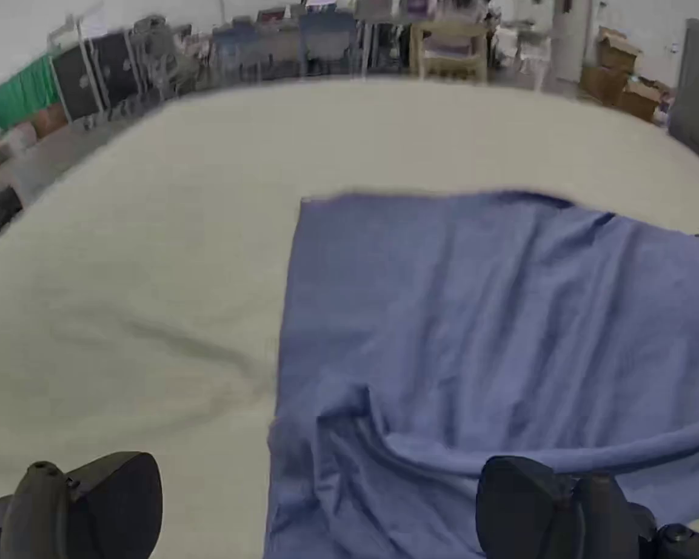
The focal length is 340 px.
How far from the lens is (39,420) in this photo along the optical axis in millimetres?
218

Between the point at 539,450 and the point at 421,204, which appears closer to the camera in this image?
the point at 539,450

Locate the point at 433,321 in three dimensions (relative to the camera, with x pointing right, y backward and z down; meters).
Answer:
(0.072, -0.289, 0.036)

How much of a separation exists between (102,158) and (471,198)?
963mm

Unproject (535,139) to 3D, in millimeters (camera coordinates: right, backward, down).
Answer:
(401, -641, -304)

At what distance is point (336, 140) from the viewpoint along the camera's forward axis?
0.62 m

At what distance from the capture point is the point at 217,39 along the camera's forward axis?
2520mm

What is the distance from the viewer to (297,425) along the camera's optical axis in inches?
8.97

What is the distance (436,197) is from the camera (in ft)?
1.45

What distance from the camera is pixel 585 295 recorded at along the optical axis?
0.952 ft

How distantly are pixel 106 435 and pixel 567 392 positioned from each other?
1.231ft

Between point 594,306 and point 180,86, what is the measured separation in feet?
13.67

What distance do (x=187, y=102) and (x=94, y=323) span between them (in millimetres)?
1243

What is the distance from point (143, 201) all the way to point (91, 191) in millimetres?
239

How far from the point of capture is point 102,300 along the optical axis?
0.34 metres

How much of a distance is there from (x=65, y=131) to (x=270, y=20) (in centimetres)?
461.1

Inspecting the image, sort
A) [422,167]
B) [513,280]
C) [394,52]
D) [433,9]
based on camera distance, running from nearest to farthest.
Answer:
[513,280], [422,167], [433,9], [394,52]

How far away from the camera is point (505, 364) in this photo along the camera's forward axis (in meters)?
0.25

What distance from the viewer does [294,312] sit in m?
0.31

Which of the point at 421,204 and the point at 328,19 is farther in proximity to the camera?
the point at 328,19

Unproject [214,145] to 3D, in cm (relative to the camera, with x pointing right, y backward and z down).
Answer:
(-29.1, -68.7, -30.2)

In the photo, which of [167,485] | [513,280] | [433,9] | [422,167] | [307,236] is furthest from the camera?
[433,9]

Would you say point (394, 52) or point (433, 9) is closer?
point (433, 9)
